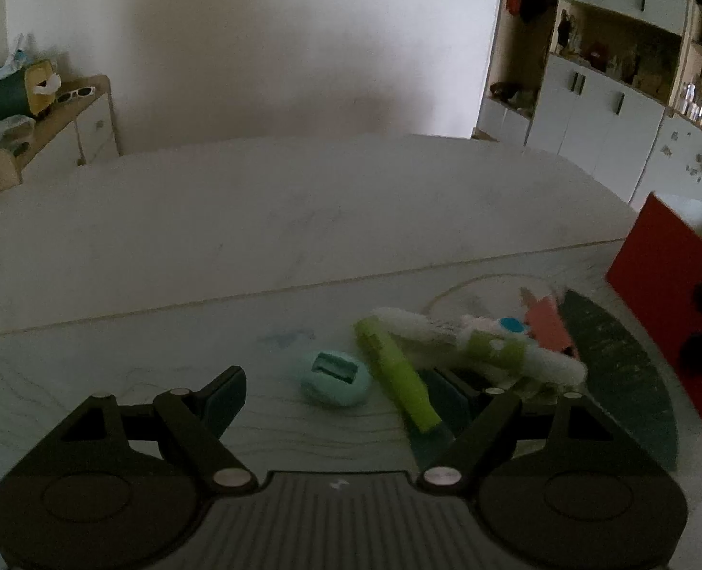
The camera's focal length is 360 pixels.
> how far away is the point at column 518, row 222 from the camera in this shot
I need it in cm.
Somewhere near 36 cm.
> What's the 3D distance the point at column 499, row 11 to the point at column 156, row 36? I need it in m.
Looks like 2.71 m.
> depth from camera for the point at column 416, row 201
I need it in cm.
Maybe 37 cm.
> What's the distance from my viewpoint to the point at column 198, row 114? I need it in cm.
Estimated at 93 cm.
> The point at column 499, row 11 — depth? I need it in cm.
The camera is 210 cm from the point at column 499, row 11.
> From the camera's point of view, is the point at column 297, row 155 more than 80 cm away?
nope
